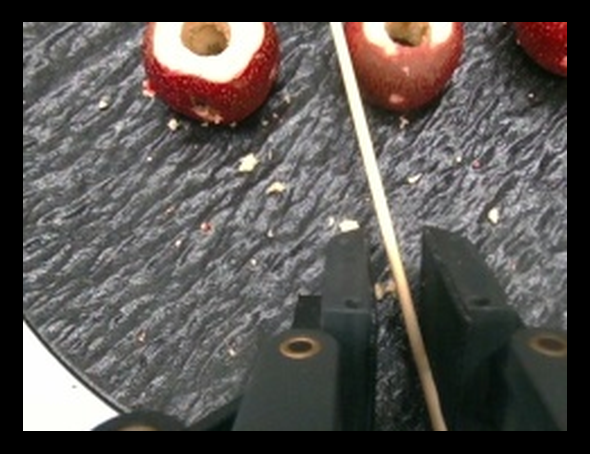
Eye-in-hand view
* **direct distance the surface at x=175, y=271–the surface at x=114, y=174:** 28 millimetres
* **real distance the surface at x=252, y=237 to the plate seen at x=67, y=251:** 41 millimetres
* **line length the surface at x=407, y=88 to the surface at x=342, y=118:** 19 millimetres
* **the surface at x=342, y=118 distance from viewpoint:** 126 millimetres
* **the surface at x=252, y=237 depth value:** 119 millimetres
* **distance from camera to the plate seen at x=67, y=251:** 115 millimetres
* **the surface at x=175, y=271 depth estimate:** 115 millimetres
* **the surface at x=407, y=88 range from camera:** 113 millimetres
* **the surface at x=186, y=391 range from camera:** 104 millimetres
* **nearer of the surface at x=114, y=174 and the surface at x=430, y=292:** the surface at x=430, y=292
